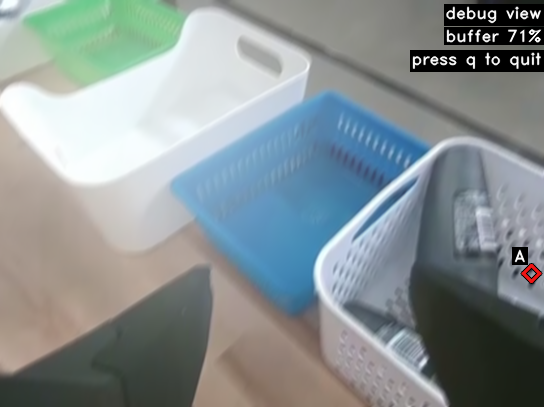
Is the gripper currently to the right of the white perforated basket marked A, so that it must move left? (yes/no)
no
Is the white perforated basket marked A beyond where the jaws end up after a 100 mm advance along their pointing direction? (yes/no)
yes
